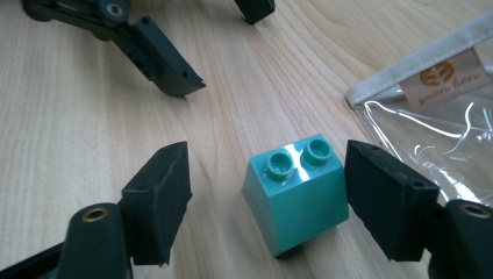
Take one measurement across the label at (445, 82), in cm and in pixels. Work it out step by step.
True span ≈ 1.7 cm
Opposite edges: (437, 64), (453, 98)
Span in the image = √((453 - 437)² + (98 - 64)²) = 38 px
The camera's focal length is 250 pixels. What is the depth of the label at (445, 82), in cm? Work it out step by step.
Distance from the camera = focal length × true span / span in the image = 250 × 1.7 / 38 = 11.2 cm
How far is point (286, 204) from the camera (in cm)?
8.6
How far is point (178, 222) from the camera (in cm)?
7.7
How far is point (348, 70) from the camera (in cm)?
16.6
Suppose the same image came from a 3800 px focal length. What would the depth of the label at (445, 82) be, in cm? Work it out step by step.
Distance from the camera = focal length × true span / span in the image = 3800 × 1.7 / 38 = 170.0 cm
